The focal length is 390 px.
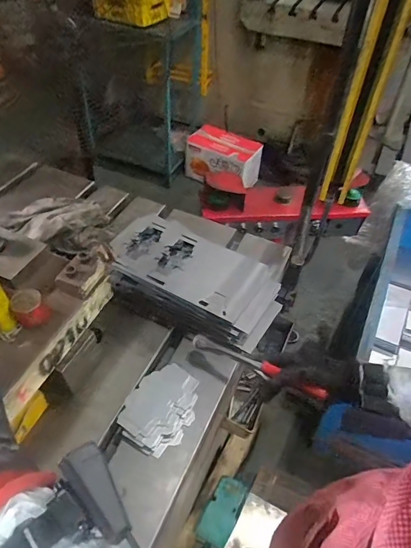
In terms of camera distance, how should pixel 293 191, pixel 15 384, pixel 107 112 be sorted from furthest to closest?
pixel 107 112, pixel 293 191, pixel 15 384

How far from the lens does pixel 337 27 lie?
2.08 meters

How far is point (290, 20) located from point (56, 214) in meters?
1.99

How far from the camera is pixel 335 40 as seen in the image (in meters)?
2.21

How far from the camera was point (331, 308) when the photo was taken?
2.00m

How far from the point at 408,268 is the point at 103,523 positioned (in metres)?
1.56

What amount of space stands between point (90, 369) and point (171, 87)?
2.48 metres

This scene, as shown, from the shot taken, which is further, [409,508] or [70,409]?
[70,409]

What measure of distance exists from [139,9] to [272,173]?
130.9cm

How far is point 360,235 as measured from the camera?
4.977ft

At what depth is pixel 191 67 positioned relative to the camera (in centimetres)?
251.0

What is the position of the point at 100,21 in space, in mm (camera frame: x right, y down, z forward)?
(-595, -1438, 2206)

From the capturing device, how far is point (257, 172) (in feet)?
9.16

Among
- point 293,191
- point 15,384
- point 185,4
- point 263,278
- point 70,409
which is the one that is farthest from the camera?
point 185,4

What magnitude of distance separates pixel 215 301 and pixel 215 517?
0.83m

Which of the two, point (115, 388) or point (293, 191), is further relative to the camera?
point (293, 191)

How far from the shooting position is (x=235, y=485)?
1.21 metres

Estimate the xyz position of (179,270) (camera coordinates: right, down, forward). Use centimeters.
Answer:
(-4.5, -0.6, 68.4)

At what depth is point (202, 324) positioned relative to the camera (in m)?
0.65

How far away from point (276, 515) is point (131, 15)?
2.45 meters

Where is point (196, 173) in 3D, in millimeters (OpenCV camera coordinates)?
(-60, -705, 2715)

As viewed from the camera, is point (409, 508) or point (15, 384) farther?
point (15, 384)

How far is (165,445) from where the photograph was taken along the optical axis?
1.812 ft
